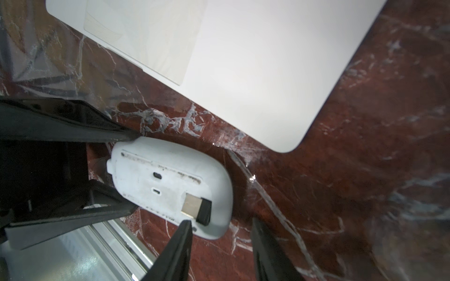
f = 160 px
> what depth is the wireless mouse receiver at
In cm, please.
10.0cm
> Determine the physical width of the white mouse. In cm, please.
5.3cm
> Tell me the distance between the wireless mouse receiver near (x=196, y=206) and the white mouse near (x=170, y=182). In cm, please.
2.3cm
